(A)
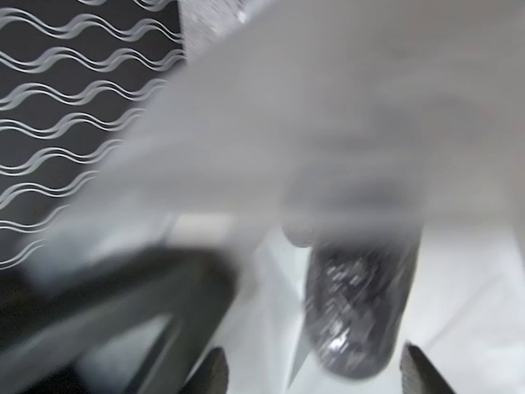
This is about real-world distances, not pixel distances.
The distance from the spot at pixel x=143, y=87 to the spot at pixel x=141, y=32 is 7.5 centimetres.
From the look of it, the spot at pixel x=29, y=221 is 51.5 centimetres from the camera.
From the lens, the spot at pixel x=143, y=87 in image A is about 53.4 centimetres away.
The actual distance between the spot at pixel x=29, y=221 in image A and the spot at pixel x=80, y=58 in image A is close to 22.7 centimetres.
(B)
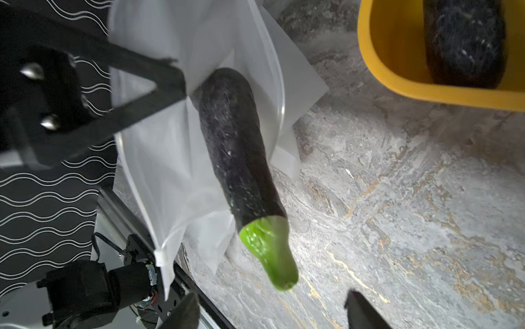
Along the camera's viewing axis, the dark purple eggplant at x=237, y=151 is 12.9 centimetres out.
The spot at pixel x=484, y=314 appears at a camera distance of 15.5 centimetres.
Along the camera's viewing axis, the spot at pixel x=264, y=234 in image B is 11.3 centimetres out.
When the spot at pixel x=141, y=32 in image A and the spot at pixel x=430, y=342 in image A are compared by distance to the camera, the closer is the spot at pixel x=430, y=342 in image A.
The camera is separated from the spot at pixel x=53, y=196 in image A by 52.1 centimetres.
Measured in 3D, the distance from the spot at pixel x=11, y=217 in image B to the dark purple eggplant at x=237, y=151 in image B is 64.7 centimetres.
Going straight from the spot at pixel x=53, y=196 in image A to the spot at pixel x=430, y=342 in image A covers 52.6 centimetres.
